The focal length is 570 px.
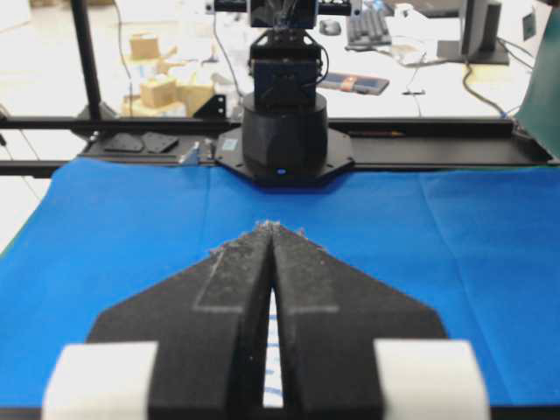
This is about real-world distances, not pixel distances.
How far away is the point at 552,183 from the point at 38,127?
0.822 m

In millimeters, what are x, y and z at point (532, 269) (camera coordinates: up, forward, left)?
(-55, 632, -285)

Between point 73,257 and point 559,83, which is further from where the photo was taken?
point 559,83

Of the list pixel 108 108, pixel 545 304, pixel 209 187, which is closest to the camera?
pixel 545 304

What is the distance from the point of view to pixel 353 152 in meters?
0.901

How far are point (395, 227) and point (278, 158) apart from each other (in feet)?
0.657

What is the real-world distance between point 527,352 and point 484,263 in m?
0.138

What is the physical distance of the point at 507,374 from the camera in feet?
1.634

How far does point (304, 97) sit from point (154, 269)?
326 millimetres

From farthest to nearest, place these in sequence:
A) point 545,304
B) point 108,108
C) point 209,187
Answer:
point 108,108 → point 209,187 → point 545,304

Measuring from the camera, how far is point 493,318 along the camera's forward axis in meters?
0.560

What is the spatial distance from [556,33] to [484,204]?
33.8cm

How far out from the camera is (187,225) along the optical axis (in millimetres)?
700

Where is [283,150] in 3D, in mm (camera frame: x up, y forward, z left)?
(97, 797, -10)

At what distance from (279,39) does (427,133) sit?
1.152ft

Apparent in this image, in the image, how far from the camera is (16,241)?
666mm

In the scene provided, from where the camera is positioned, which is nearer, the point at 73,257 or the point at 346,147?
the point at 73,257

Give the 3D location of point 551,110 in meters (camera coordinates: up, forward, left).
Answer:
(0.172, 0.895, -0.433)

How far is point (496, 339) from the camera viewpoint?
536 mm

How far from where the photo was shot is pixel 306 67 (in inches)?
29.76

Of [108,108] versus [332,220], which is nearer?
[332,220]

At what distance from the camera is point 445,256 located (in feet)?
2.132

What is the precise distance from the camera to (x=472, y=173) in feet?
2.724
